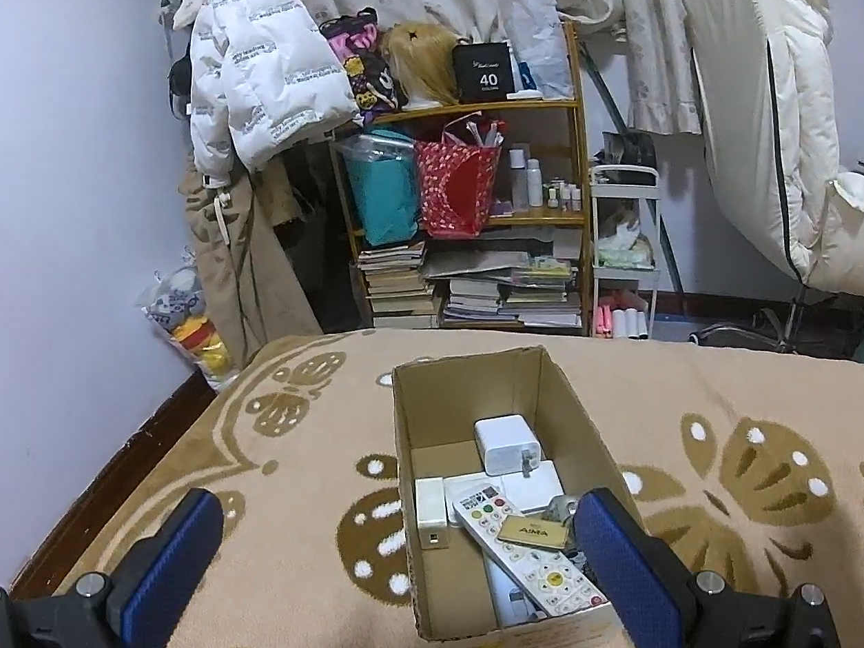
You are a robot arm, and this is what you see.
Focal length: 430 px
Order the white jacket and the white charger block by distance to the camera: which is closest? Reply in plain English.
Of the white charger block and the white jacket, the one nearer the lens is the white charger block.
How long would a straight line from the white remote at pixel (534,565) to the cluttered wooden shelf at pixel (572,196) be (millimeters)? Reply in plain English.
The white remote and the cluttered wooden shelf are 1064 millimetres apart.
